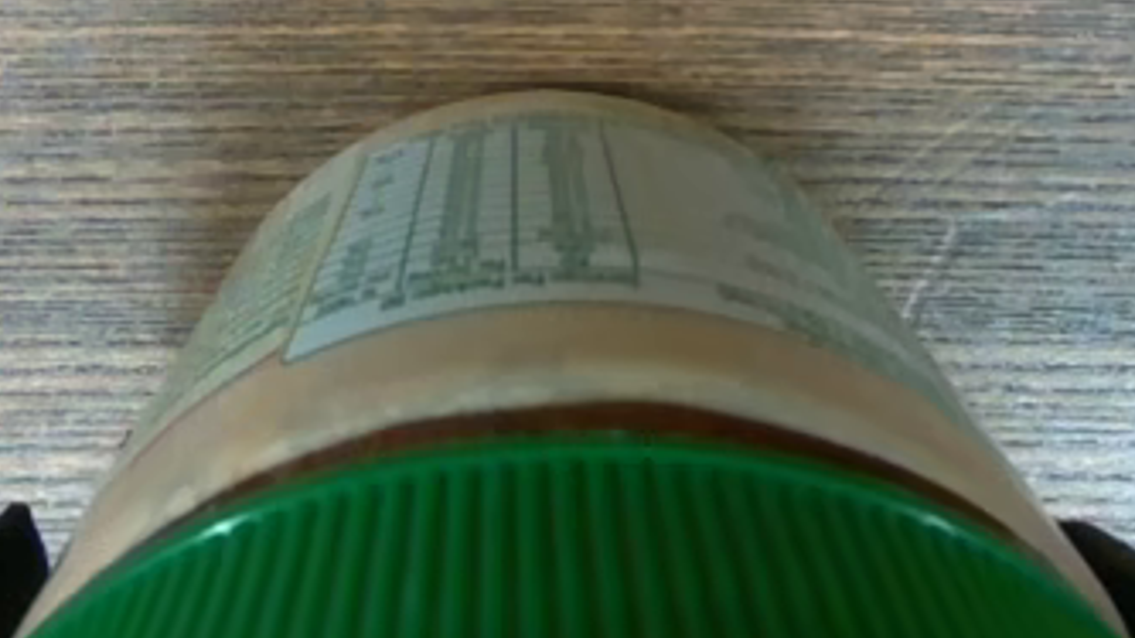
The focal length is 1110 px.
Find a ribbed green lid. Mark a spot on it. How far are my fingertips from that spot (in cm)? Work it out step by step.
Where the fingertips would meet: pixel (535, 575), depth: about 9.5 cm
Ribbed green lid: pixel (536, 609), depth: about 5.3 cm
Ahead = object depth - fingertip depth = 5.3 - 9.5 = -4.2 cm
Right of the fingertips: about 0.0 cm
Down from the fingertips: about -1.4 cm
Total distance = sqrt(ahead^2 + right^2 + down^2) = sqrt((-4.2)^2 + 0.0^2 + (-1.4)^2) = 4.4 cm
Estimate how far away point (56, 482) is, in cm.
12.0
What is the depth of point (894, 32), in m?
0.106
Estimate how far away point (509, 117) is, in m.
0.100
